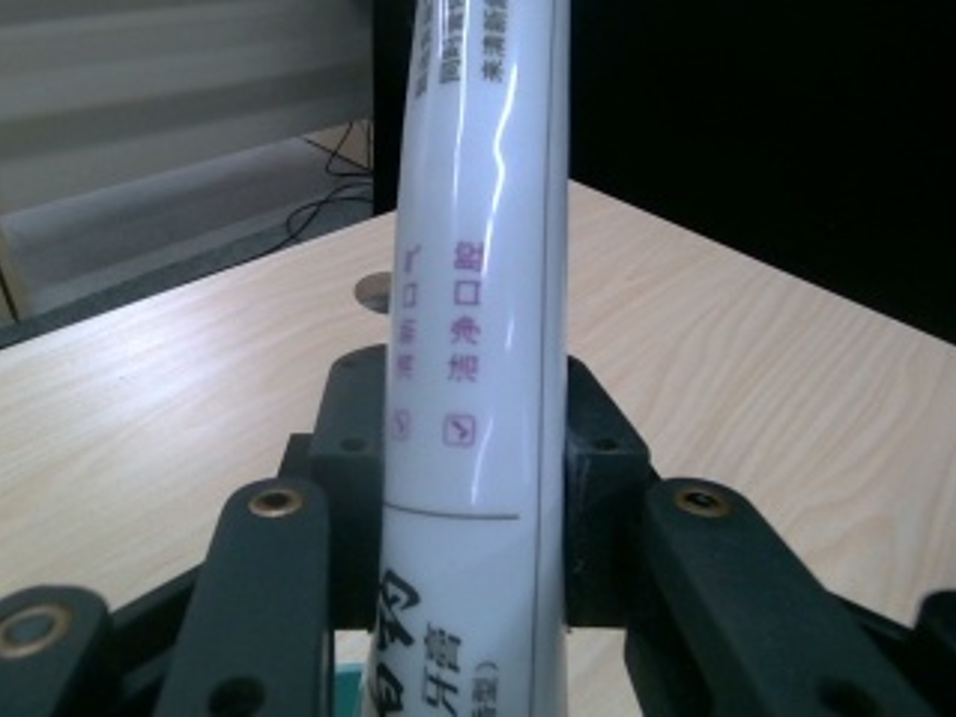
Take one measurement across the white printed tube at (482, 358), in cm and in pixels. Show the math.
Physical span: about 2.1 cm
Edges: (389, 358), (563, 358)
Apparent span = 563 - 389 = 174 px
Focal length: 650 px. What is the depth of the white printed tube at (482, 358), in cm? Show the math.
Depth = focal length * physical span / apparent span = 650 * 2.1 / 174 = 7.8 cm
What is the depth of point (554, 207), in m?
0.078
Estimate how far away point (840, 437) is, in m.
0.341
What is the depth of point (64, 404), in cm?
31.9
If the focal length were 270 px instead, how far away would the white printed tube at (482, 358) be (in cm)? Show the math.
Depth = focal length * physical span / apparent span = 270 * 2.1 / 174 = 3.3 cm
